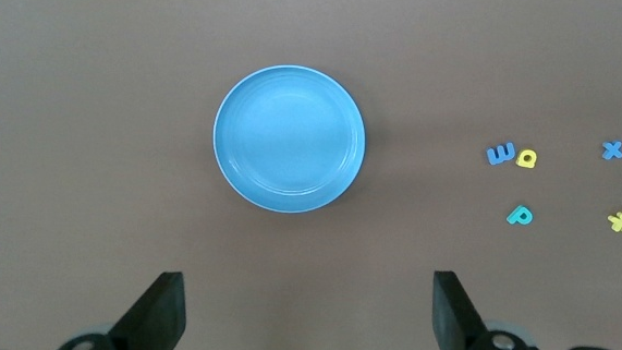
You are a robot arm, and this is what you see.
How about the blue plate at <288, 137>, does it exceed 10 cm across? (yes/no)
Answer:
Yes.
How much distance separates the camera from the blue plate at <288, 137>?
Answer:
571 mm.
